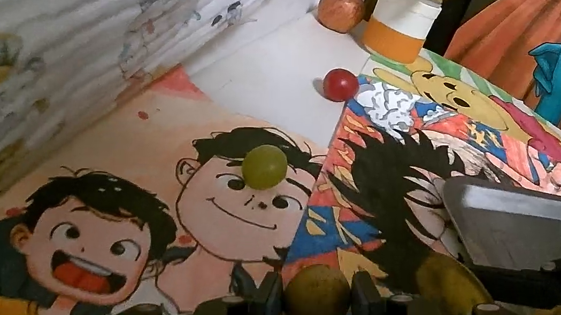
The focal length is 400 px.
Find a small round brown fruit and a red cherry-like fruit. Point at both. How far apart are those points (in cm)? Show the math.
Small round brown fruit: at (316, 295), depth: about 13.4 cm
Red cherry-like fruit: at (340, 85), depth: about 34.5 cm
Offset across the image: about 12.9 cm
Depth offset = 34.5 - 13.4 = 21.1 cm
Straight-line distance = sqrt(offset across the image^2 + depth offset^2) = sqrt(12.9^2 + 21.1^2) = 24.7 cm
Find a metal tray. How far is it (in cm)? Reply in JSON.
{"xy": [506, 227], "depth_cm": 29.0}
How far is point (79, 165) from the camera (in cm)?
18.5
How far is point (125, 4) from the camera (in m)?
0.150
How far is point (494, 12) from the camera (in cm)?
69.0
